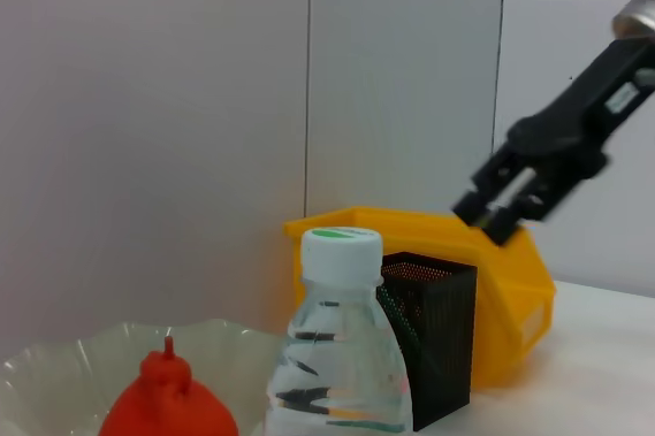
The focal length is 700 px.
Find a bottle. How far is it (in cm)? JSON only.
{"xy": [340, 412], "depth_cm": 26.0}
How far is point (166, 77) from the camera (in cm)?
54.8
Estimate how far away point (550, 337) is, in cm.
72.0
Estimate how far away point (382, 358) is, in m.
0.270
